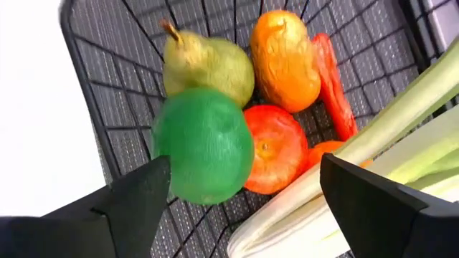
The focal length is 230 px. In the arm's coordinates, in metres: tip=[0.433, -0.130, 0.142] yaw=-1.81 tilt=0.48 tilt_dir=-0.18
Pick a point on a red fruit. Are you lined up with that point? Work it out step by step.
Red fruit: at (276, 146)
Where the gripper would land: (247, 164)
Gap right in the picture ≈ 0.024 m
Gap up in the picture ≈ 0.011 m
Picture right, in the arm's axes = (cos(yaw), sin(yaw)) = (cos(-1.81), sin(-1.81)) = (-0.237, -0.972)
Picture up, in the arm's axes = (-sin(yaw), cos(yaw)) = (0.972, -0.237)
Move = gap right * picture right + gap up * picture up = 0.024 * (-0.237, -0.972) + 0.011 * (0.972, -0.237) = (0.005, -0.026) m
Target = tip + move = (0.433, -0.130) + (0.005, -0.026) = (0.438, -0.156) m
Distance to move = sqrt(0.005^2 + (-0.026)^2) = 0.026 m
Lined up (within 0.02 m)? 0.026 >= 0.02, so no
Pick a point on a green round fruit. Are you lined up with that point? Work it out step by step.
Green round fruit: at (204, 144)
Where the gripper would land: (247, 164)
Gap right in the picture ≈ -0.023 m
Gap up in the picture ≈ 0.011 m
Picture right, in the arm's axes = (cos(yaw), sin(yaw)) = (cos(-1.81), sin(-1.81)) = (-0.237, -0.972)
Picture up, in the arm's axes = (-sin(yaw), cos(yaw)) = (0.972, -0.237)
Move = gap right * picture right + gap up * picture up = -0.023 * (-0.237, -0.972) + 0.011 * (0.972, -0.237) = (0.016, 0.020) m
Target = tip + move = (0.433, -0.130) + (0.016, 0.020) = (0.449, -0.110) m
Distance to move = sqrt(0.016^2 + 0.020^2) = 0.026 m
Lined up (within 0.02 m)? 0.026 >= 0.02, so no
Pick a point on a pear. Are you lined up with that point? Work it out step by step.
Pear: at (209, 60)
Where the gripper would land: (247, 164)
Gap right in the picture ≈ -0.026 m
Gap up in the picture ≈ 0.072 m
Picture right, in the arm's axes = (cos(yaw), sin(yaw)) = (cos(-1.81), sin(-1.81)) = (-0.237, -0.972)
Picture up, in the arm's axes = (-sin(yaw), cos(yaw)) = (0.972, -0.237)
Move = gap right * picture right + gap up * picture up = -0.026 * (-0.237, -0.972) + 0.072 * (0.972, -0.237) = (0.076, 0.008) m
Target = tip + move = (0.433, -0.130) + (0.076, 0.008) = (0.509, -0.122) m
Distance to move = sqrt(0.076^2 + 0.008^2) = 0.076 m
Lined up (within 0.02 m)? 0.076 >= 0.02, so no
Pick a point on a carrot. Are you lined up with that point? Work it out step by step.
Carrot: at (333, 86)
Where the gripper would land: (247, 164)
Gap right in the picture ≈ 0.085 m
Gap up in the picture ≈ 0.069 m
Picture right, in the arm's axes = (cos(yaw), sin(yaw)) = (cos(-1.81), sin(-1.81)) = (-0.237, -0.972)
Picture up, in the arm's axes = (-sin(yaw), cos(yaw)) = (0.972, -0.237)
Move = gap right * picture right + gap up * picture up = 0.085 * (-0.237, -0.972) + 0.069 * (0.972, -0.237) = (0.047, -0.099) m
Target = tip + move = (0.433, -0.130) + (0.047, -0.099) = (0.480, -0.229) m
Distance to move = sqrt(0.047^2 + (-0.099)^2) = 0.110 m
Lined up (within 0.02 m)? 0.110 >= 0.02, so no
